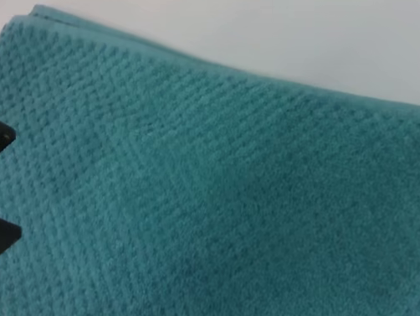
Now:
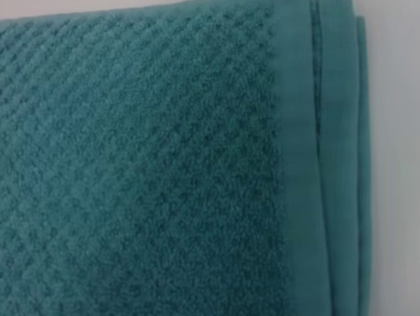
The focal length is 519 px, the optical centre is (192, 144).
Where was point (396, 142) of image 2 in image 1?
out of view
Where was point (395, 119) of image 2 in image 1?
out of view
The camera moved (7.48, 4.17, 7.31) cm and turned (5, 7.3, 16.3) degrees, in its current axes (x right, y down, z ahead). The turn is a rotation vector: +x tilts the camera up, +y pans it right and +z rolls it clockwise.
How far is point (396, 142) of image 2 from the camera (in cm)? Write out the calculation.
Match in image 1: out of view, so can't triangulate
Depth ≈ 20.2 cm
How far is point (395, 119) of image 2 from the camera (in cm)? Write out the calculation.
Match in image 1: out of view, so can't triangulate
Depth ≈ 20.3 cm
